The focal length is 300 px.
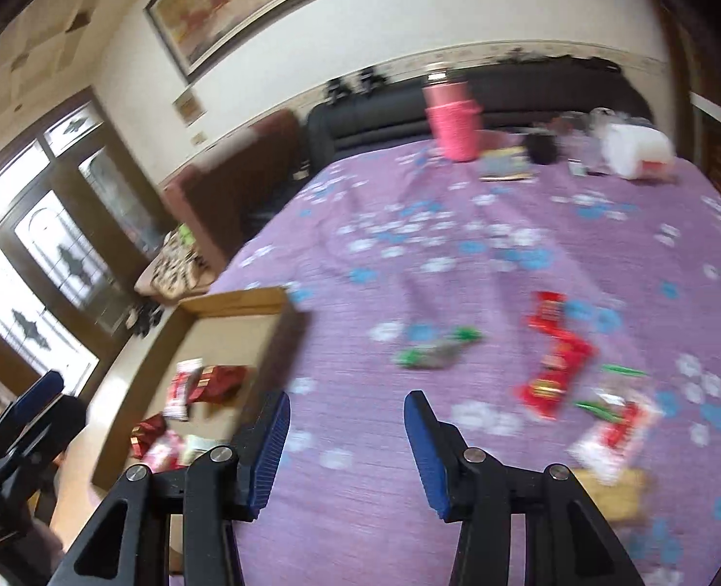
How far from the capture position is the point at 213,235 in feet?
4.24

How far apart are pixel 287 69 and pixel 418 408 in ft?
6.72

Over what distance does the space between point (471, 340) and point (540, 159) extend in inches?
14.79

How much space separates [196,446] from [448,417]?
0.712 ft

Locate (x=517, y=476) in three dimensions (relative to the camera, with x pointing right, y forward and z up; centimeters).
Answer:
(4.6, 6.4, -5.0)

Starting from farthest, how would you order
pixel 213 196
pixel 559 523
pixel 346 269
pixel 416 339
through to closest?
pixel 213 196, pixel 346 269, pixel 416 339, pixel 559 523

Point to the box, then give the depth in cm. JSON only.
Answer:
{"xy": [234, 302], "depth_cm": 35.0}

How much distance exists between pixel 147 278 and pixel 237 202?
4.414 ft

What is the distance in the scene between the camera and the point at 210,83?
63.70 inches

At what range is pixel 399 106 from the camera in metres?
1.24

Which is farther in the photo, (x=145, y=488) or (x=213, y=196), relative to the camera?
(x=213, y=196)

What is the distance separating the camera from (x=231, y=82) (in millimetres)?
1593

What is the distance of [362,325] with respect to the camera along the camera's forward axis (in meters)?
0.28

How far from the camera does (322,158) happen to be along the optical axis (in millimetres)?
1555

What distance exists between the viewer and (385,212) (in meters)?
0.43

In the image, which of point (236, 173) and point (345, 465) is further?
point (236, 173)

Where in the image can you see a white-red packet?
(612, 431)

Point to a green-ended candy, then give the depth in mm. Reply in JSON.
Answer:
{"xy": [435, 353], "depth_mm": 221}

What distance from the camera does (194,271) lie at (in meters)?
1.56

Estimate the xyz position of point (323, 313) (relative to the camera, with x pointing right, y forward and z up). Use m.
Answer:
(-0.039, 0.318, -0.022)
